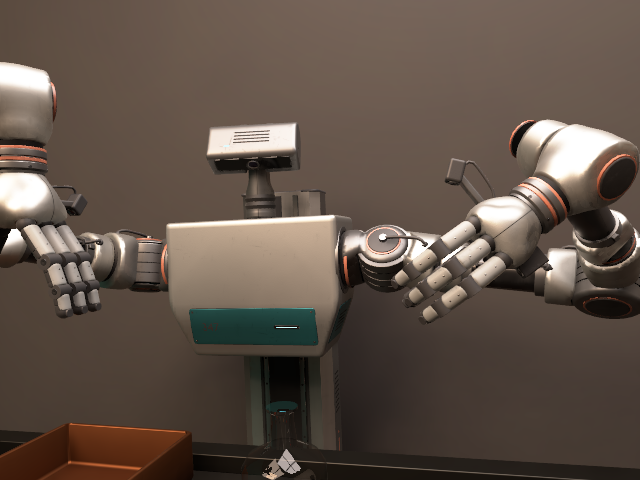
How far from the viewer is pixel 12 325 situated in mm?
1598

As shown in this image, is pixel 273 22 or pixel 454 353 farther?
pixel 273 22

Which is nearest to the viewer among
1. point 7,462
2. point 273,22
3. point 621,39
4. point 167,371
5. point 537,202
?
point 537,202

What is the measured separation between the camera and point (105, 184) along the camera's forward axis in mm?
1511

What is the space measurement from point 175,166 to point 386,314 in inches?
29.06

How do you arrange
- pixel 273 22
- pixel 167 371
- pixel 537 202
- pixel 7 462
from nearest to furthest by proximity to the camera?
pixel 537 202
pixel 7 462
pixel 273 22
pixel 167 371

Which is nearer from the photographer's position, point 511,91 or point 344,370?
point 511,91

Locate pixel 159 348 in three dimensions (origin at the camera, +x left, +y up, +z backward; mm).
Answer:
(475, -321, -1477)

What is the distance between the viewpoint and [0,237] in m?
0.578

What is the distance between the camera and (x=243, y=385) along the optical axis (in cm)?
141.7

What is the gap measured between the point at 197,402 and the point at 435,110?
1.051 meters

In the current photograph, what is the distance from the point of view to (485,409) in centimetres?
126.5

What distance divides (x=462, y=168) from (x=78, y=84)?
1.387 metres

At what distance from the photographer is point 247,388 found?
3.919 ft

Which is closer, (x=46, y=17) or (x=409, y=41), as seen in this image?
(x=409, y=41)

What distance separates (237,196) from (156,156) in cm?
28.3

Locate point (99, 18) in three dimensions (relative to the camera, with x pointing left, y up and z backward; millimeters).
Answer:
(666, 669, -1506)

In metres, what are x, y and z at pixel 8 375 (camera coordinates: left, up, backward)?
(1.002, -0.436, -1.605)

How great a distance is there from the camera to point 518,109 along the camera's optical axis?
123.5cm

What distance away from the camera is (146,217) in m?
1.480

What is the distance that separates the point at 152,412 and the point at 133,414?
65 millimetres

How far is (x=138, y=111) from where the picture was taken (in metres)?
1.481

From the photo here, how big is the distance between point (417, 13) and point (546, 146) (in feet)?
2.883
